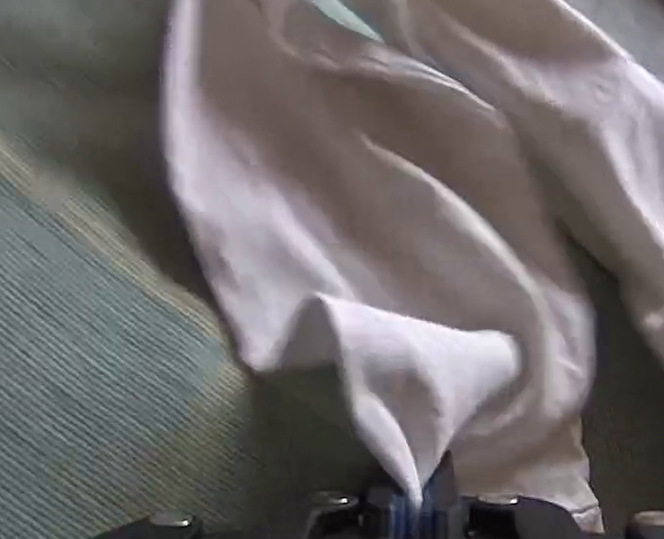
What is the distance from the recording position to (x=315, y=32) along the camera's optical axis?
0.189 metres

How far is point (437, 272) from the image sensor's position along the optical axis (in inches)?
6.96

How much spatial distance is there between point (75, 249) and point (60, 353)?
0.079 ft

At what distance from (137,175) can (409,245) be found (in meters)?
0.068

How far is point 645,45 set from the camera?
1.277 ft

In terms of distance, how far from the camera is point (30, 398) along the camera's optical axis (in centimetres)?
12.9

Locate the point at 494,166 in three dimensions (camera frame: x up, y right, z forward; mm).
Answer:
(29, 44, 196)

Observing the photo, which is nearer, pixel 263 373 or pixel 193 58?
pixel 263 373

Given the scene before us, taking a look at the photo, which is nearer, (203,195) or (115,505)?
(115,505)

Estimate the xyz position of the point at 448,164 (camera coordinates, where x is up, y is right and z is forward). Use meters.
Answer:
(0.028, 0.031, 0.191)

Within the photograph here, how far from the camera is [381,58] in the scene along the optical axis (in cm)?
19.2

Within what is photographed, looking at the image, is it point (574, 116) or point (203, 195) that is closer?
point (203, 195)

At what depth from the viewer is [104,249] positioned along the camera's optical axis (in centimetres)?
15.2

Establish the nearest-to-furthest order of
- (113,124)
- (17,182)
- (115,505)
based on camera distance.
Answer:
1. (115,505)
2. (17,182)
3. (113,124)

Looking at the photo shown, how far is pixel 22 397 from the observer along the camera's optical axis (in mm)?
128

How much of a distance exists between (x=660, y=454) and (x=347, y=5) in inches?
6.46

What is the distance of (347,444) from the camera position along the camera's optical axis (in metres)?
0.153

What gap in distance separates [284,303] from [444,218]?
4.7 cm

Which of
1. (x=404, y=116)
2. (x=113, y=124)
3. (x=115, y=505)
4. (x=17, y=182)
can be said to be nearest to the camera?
(x=115, y=505)

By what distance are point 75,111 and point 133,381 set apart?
0.067m

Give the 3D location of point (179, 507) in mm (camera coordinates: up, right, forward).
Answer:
(-45, -30, 134)

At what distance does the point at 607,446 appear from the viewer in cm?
19.4

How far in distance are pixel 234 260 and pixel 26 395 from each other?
0.056 meters
